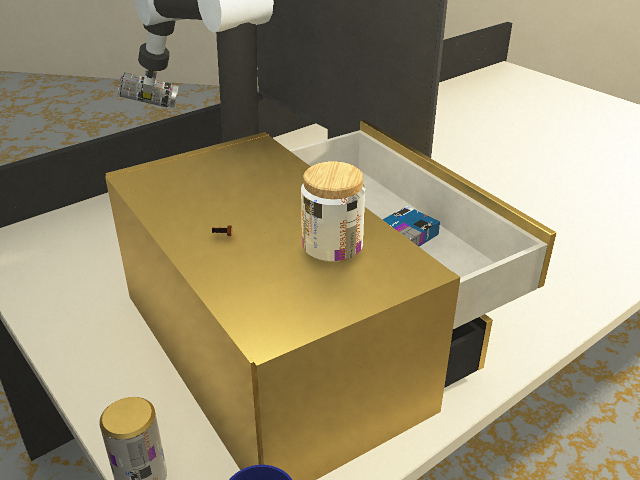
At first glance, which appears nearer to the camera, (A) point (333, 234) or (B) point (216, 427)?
(A) point (333, 234)

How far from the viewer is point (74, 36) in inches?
151.95

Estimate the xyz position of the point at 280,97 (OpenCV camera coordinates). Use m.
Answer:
(-0.094, -0.341, 1.596)

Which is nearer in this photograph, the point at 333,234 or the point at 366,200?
the point at 333,234

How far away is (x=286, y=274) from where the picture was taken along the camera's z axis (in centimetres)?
83.8

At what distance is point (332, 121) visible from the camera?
1.471 metres

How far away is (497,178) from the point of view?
1555 millimetres

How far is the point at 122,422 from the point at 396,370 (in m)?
0.343

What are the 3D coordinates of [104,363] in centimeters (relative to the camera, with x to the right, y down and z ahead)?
(-34.0, 19.5, 105.2)

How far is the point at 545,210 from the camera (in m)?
1.436

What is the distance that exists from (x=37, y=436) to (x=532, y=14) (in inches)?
115.44

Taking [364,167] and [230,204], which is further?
[364,167]

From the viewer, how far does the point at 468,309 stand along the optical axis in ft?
3.027

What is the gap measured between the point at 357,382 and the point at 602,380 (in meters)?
1.375

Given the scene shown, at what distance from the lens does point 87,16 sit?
3.778 metres

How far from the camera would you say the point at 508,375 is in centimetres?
103.0

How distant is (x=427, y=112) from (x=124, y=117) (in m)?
2.595
